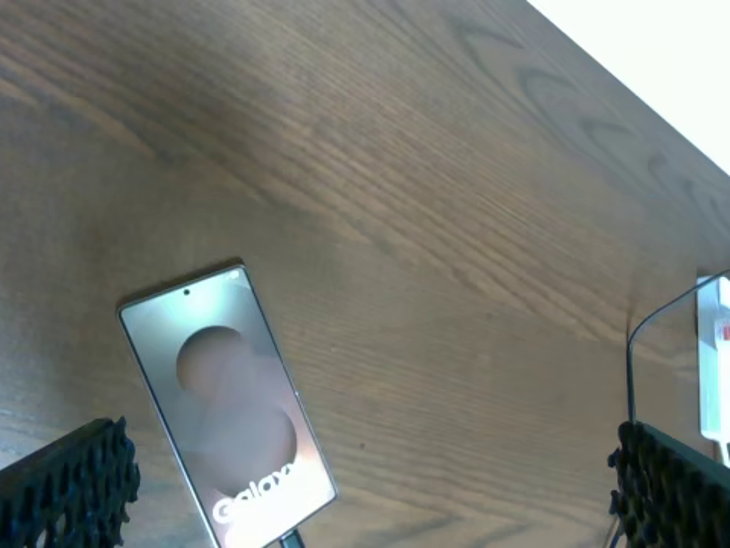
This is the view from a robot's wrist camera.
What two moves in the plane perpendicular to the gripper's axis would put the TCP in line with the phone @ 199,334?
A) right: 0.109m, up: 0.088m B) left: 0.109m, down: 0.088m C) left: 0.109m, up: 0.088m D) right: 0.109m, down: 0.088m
B
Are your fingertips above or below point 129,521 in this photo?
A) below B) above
B
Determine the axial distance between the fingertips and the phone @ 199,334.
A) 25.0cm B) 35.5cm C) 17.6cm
C
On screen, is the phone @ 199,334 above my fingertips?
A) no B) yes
B
